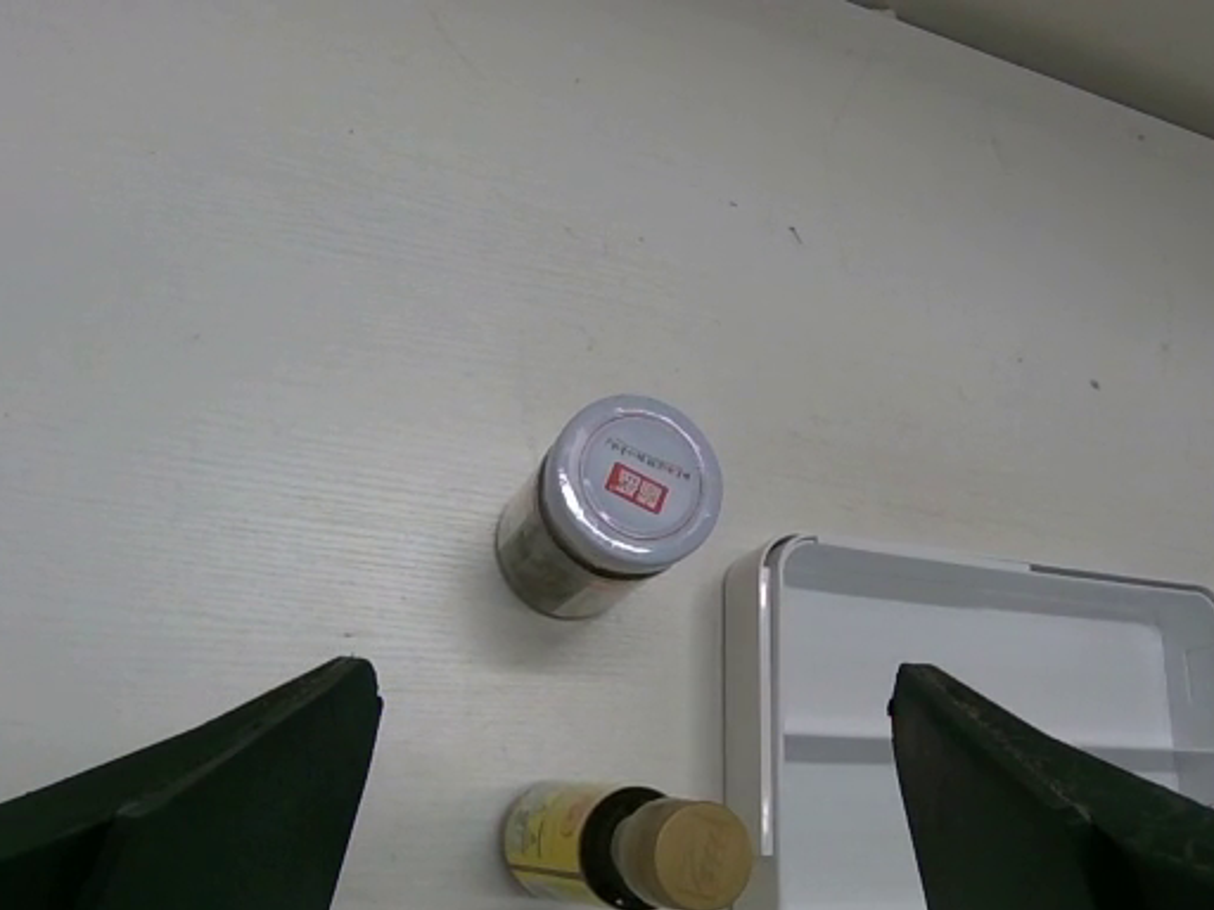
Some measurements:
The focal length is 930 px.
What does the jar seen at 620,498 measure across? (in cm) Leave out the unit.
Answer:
5.4
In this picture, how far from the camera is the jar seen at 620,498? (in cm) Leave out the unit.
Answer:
31.2
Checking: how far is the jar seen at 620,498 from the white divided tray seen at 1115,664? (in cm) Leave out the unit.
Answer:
32.3
